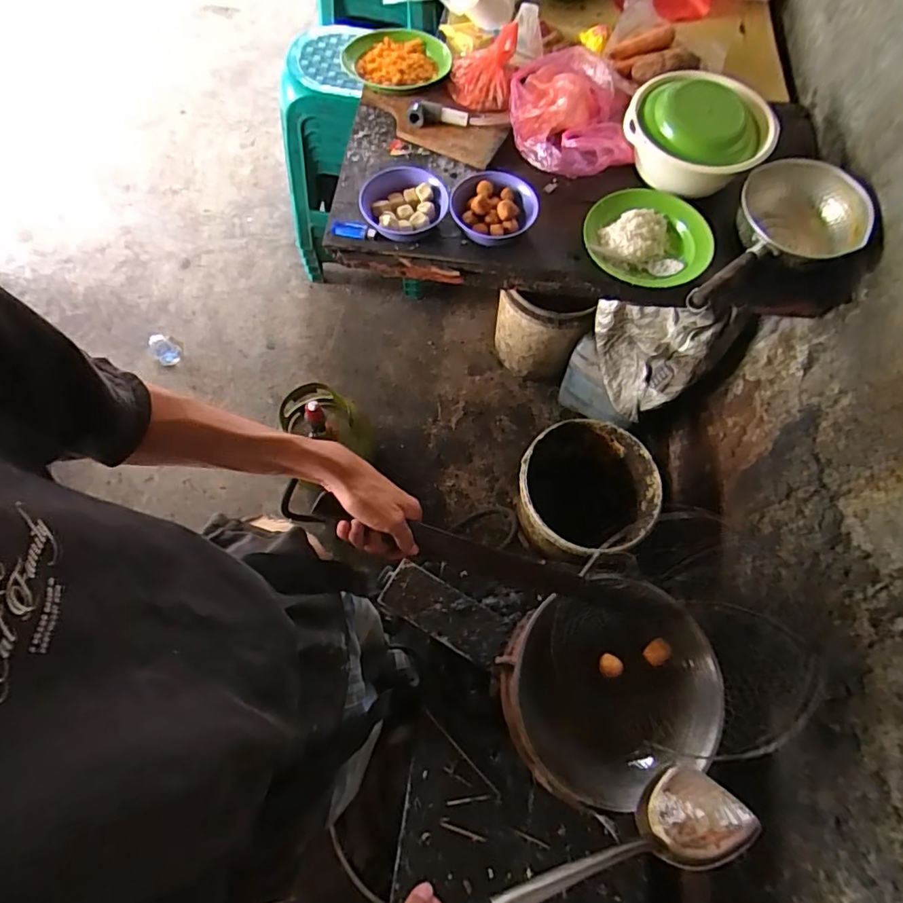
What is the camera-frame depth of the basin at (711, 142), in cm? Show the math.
Edges: (622, 129), (780, 129)
True span parallel to the image plane ≈ 27.7 cm
Apparent span = 780 - 622 = 158 px
Focal length ≈ 520 px
Distance = focal length * true span / apparent span = 520 * 27.7 / 158 = 91.2 cm
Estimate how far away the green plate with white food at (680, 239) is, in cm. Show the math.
Edges: (582, 238), (714, 238)
True span parallel to the image plane ≈ 22.9 cm
Apparent span = 714 - 582 = 132 px
Distance = focal length * true span / apparent span = 520 * 22.9 / 132 = 90.2 cm
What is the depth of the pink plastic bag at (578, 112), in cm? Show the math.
Edges: (573, 46), (572, 178)
True span parallel to the image plane ≈ 24.8 cm
Apparent span = sqrt((573 - 572)^2 + (178 - 46)^2) = 132 px
Distance = focal length * true span / apparent span = 520 * 24.8 / 132 = 97.7 cm
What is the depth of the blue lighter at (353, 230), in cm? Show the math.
Edges: (330, 228), (377, 233)
True span parallel to the image plane ≈ 8.1 cm
Apparent span = sqrt((377 - 330)^2 + (233 - 228)^2) = 47 px
Distance = focal length * true span / apparent span = 520 * 8.1 / 47 = 89.6 cm
